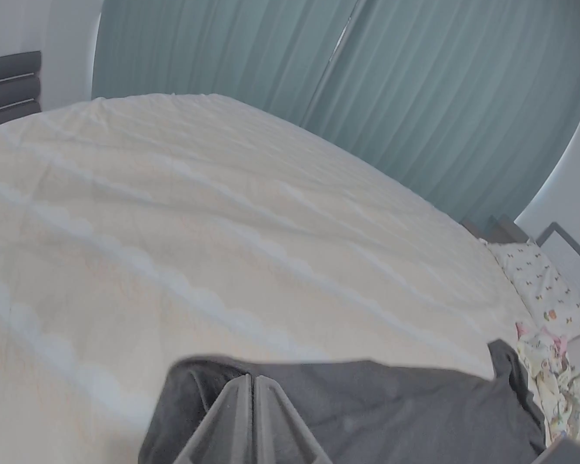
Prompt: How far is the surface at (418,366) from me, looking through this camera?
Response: 17.2 cm

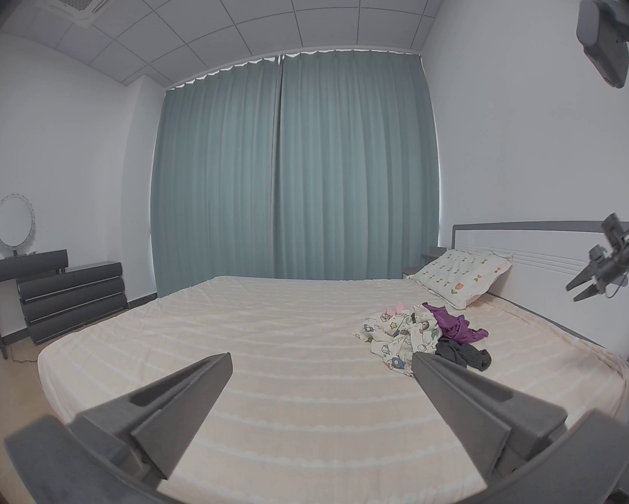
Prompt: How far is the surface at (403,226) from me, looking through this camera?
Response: 178.8 cm

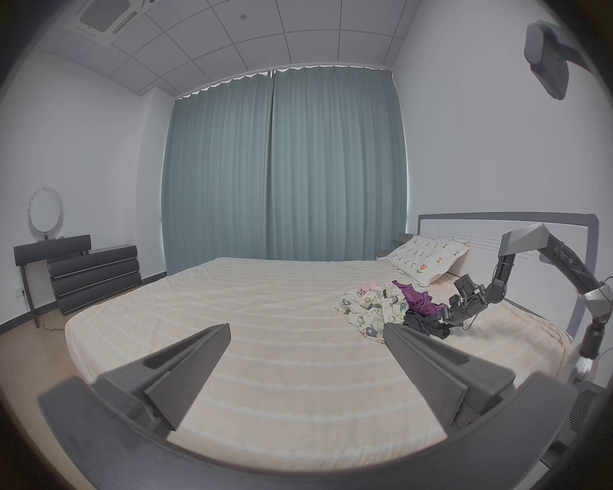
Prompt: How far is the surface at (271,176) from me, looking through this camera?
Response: 182.0 cm

